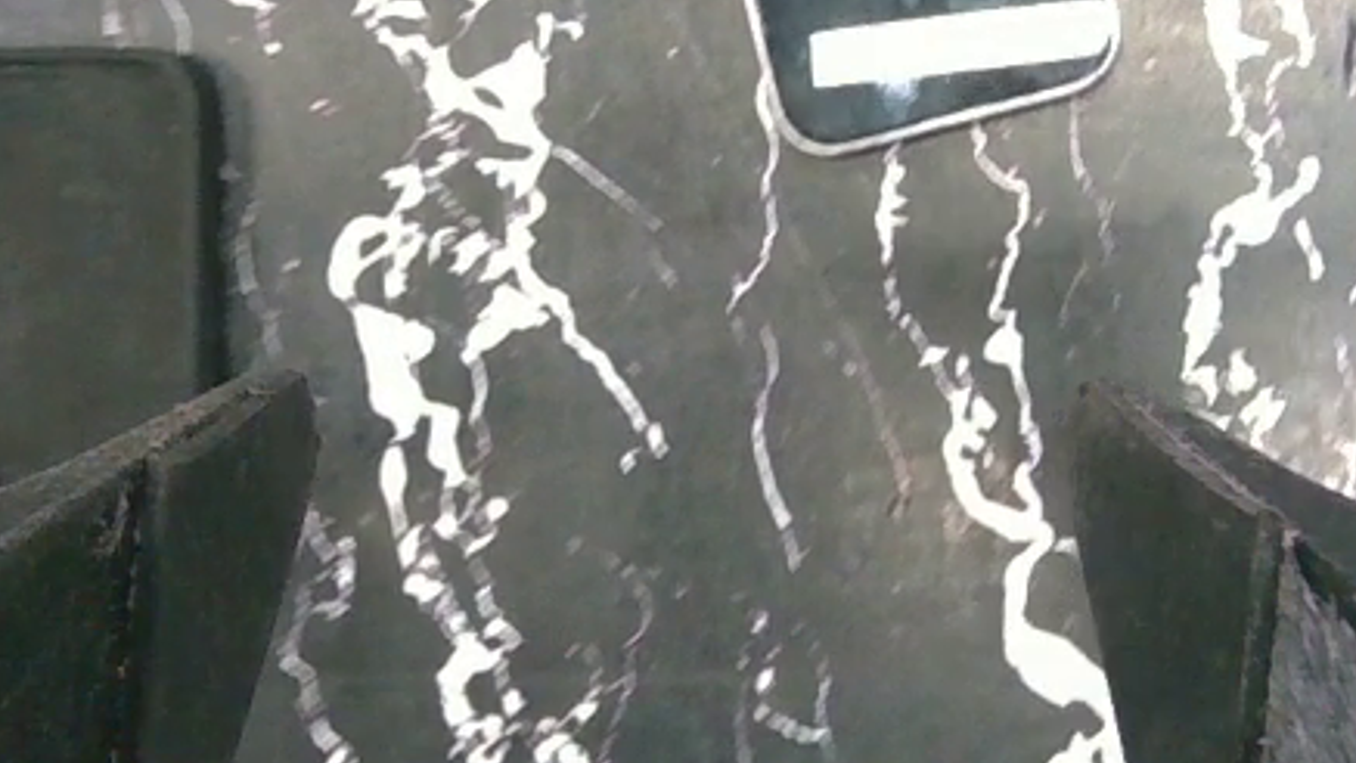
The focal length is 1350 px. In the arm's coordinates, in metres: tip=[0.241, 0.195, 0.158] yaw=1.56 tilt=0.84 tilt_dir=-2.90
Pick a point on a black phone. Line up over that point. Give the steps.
Black phone: at (79, 131)
Where the gripper would land: (892, 284)
Error right in the image ~ -0.198 m
Error up in the image ~ 0.034 m
Image right, in the arm's axes = (cos(yaw), sin(yaw)) = (cos(1.56), sin(1.56)) = (0.011, 1.000)
Image up, in the arm's axes = (-sin(yaw), cos(yaw)) = (-1.000, 0.011)
Move = error right * image right + error up * image up = -0.198 * (0.011, 1.000) + 0.034 * (-1.000, 0.011) = (-0.036, -0.198) m
Target = tip + move = (0.241, 0.195) + (-0.036, -0.198) = (0.205, -0.003) m
Length of the move = sqrt((-0.036)**2 + (-0.198)**2) = 0.201 m
Lined up to begin with (within 0.02 m)? 0.201 >= 0.02, so no
